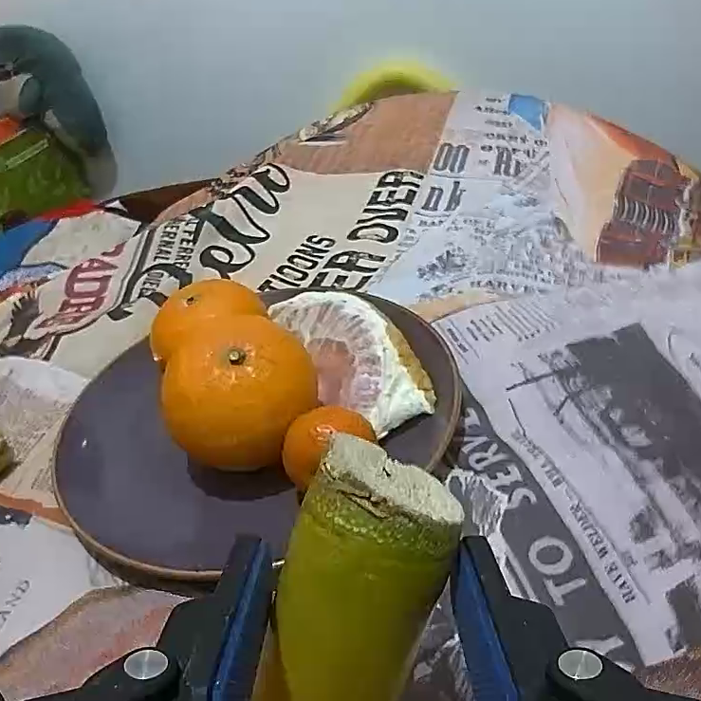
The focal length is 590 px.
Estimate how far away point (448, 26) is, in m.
1.188
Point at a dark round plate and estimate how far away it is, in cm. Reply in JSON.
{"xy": [148, 509], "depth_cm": 23.9}
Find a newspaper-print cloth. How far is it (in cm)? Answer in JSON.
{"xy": [681, 466], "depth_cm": 22.6}
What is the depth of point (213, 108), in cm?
144.4
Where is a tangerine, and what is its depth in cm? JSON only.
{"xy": [238, 380], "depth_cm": 22.0}
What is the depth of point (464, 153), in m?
0.538
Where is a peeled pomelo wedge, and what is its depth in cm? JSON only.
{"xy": [370, 372], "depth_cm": 26.1}
